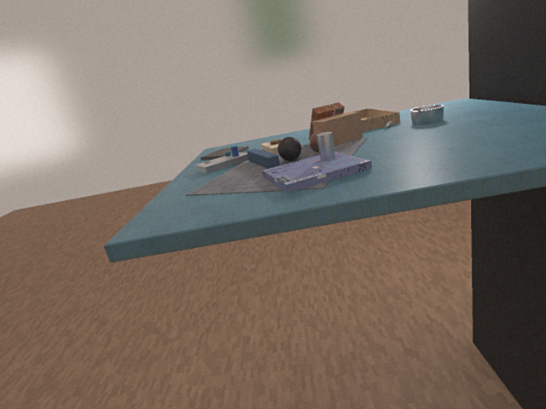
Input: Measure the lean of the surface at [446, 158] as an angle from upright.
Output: ~90°
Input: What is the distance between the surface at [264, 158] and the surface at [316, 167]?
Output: ~15.3 cm
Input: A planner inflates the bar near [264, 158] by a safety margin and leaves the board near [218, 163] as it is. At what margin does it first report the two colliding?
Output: ~1.4 cm
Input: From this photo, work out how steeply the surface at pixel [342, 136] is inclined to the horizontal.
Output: ~90°
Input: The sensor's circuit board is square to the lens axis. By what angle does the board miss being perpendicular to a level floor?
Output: ~19°
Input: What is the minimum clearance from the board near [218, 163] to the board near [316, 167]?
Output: ~17.7 cm
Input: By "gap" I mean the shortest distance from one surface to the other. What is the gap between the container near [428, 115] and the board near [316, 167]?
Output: ~28.4 cm
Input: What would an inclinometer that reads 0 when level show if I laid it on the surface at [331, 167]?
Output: ~2°
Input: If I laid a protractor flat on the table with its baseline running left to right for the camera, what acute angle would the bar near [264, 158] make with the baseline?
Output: ~67°
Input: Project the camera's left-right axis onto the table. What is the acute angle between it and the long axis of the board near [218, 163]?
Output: ~34°
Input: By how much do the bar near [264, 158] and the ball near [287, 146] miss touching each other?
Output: ~1.5 cm
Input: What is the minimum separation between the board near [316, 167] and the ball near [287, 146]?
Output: ~5.1 cm
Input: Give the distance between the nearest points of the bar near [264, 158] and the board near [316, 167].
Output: ~3.9 cm
